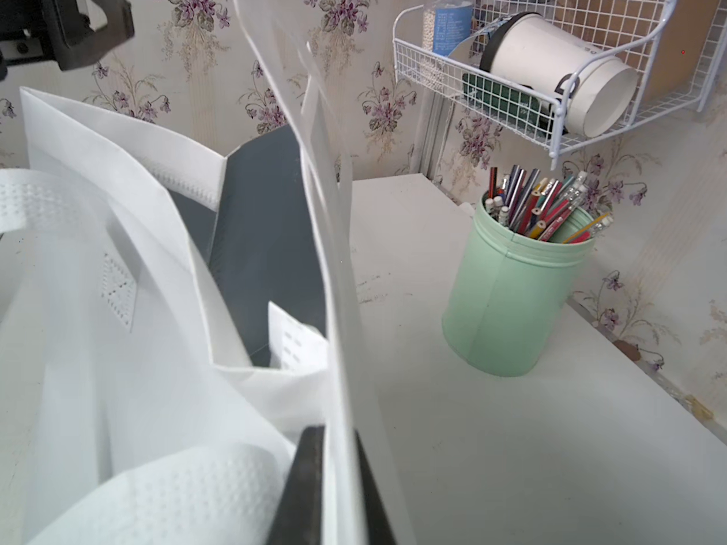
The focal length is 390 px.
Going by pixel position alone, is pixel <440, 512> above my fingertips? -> No.
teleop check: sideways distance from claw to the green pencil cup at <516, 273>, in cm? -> Right: 17 centimetres.
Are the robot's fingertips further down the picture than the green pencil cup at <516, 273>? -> Yes.
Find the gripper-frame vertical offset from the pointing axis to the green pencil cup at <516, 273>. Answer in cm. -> Down: 10 centimetres.
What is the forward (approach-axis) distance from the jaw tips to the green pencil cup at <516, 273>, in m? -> About 0.23 metres.
